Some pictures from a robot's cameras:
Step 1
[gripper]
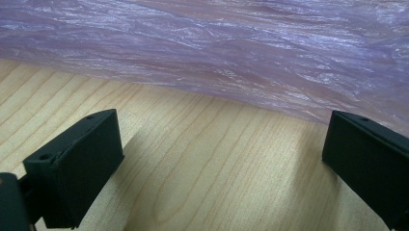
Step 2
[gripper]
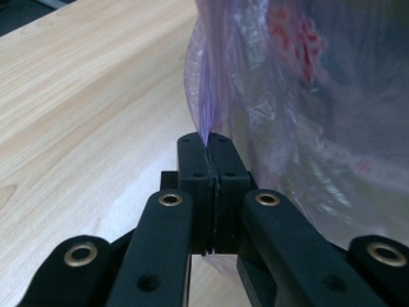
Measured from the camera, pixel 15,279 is 13.7 cm away.
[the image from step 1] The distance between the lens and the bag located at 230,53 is 12.1 cm.
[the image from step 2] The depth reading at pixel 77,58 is 25.6 cm.
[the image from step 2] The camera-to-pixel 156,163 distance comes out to 18.6 cm.
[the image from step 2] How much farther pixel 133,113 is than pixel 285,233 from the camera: 14.9 cm.
